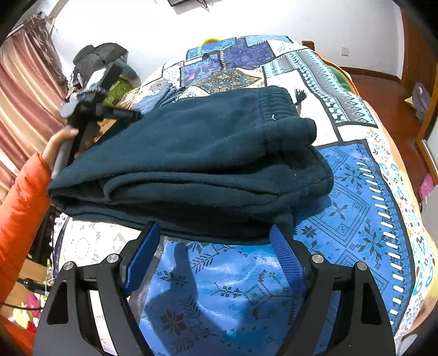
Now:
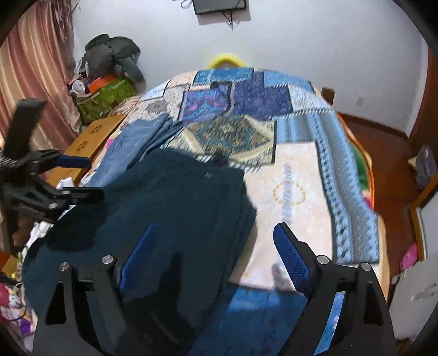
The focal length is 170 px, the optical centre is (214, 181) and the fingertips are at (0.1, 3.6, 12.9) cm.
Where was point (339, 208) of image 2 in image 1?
[326, 96]
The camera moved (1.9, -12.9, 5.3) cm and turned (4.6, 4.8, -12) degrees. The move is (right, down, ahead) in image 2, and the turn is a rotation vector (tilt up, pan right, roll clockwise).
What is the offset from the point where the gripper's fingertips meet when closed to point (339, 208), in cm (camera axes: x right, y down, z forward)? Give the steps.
In image 1: (326, 96)
Lens distortion: too large to triangulate
Depth: about 19.5 cm
Right of the camera: about 18.4 cm
Down from the camera: about 3.9 cm
Offset = (right, down, depth) - fingertips = (18.4, 3.9, 19.5) - (0.1, 3.6, 12.9) = (18.3, 0.3, 6.6) cm
Between the fingers? no
